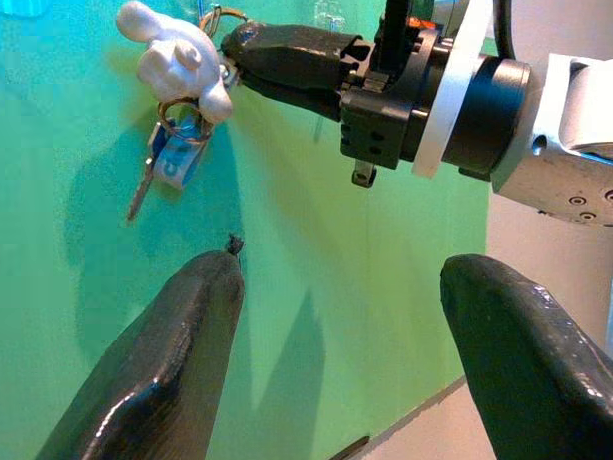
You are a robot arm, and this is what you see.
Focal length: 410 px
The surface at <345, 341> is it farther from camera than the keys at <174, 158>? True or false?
true

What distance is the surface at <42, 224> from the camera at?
I'd say 16.6cm.

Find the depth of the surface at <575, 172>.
Around 13.8cm.

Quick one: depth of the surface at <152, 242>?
Estimated at 19.6cm.

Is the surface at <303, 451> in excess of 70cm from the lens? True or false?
false

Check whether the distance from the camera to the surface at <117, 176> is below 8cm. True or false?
false

